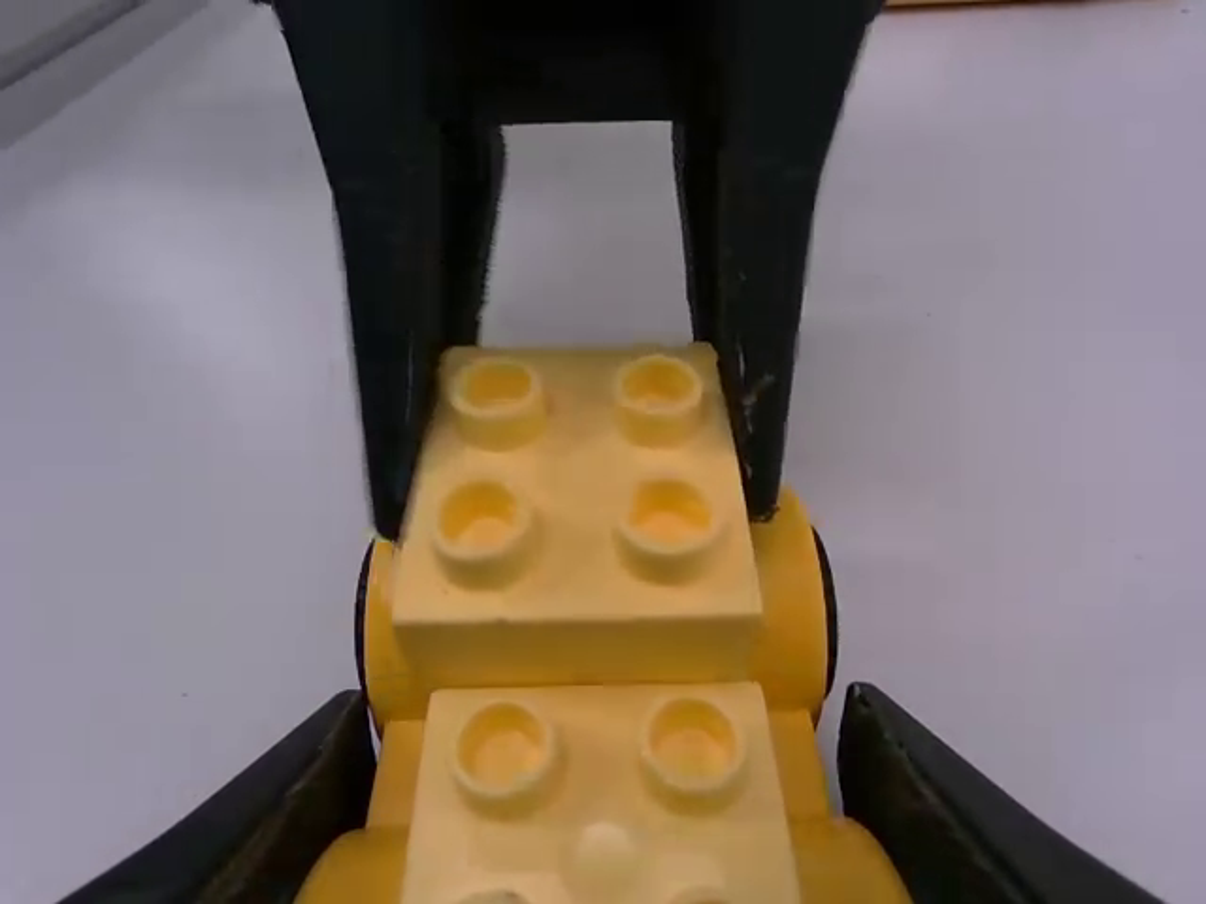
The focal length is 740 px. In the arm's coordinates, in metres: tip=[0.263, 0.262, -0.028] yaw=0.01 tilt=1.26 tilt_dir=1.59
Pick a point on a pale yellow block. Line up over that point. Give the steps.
Pale yellow block: pixel (617, 795)
Going straight down, the gripper lands at: (610, 731)
Offset right in the picture ≈ 0.002 m
Offset up in the picture ≈ -0.020 m
Picture right, in the arm's axes = (cos(yaw), sin(yaw)) = (cos(0.01), sin(0.01)) = (1.000, 0.010)
Picture up, in the arm's axes = (-sin(yaw), cos(yaw)) = (-0.010, 1.000)
Move = offset right * picture right + offset up * picture up = 0.002 * (1.000, 0.010) + (-0.020) * (-0.010, 1.000) = (0.002, -0.020) m
New position = tip + move = (0.263, 0.262) + (0.002, -0.020) = (0.265, 0.242) m
Length of the move = sqrt(0.002^2 + (-0.020)^2) = 0.02010 m
Already lined up (within 0.02 m)? 0.02010 >= 0.02, so no
